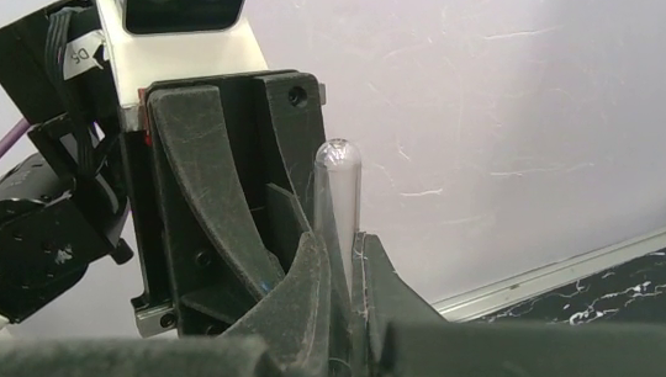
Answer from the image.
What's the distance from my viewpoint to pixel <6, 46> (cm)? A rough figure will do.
23
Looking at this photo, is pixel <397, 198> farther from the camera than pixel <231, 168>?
yep
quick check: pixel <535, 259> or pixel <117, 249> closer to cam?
pixel <117, 249>
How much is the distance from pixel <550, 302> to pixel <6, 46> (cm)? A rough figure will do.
65
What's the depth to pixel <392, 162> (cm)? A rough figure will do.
69
